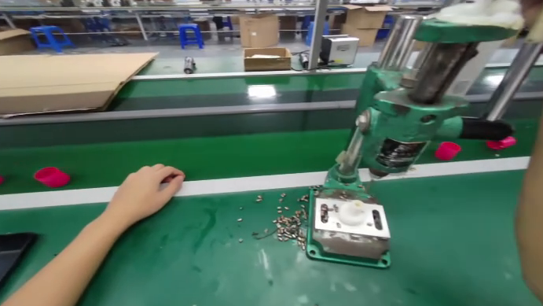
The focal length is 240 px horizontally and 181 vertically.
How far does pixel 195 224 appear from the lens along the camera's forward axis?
41.8 centimetres

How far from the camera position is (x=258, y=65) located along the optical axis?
95.6 centimetres

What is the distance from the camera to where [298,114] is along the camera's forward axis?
120.7 centimetres

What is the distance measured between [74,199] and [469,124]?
21.08 inches

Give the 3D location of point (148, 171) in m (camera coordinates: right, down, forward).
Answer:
(-0.223, 0.043, 0.456)

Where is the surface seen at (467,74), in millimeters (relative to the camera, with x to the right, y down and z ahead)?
(253, -134, 299)

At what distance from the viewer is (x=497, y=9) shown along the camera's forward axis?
0.115 meters

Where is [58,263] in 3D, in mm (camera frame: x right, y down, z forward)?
(-255, 173, 321)

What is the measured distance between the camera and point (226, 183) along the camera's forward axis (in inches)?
19.47

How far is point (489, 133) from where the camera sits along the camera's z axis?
224 mm

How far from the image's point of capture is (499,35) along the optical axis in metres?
0.124

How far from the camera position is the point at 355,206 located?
35.3cm

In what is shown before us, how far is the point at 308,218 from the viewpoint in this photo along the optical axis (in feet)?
1.377
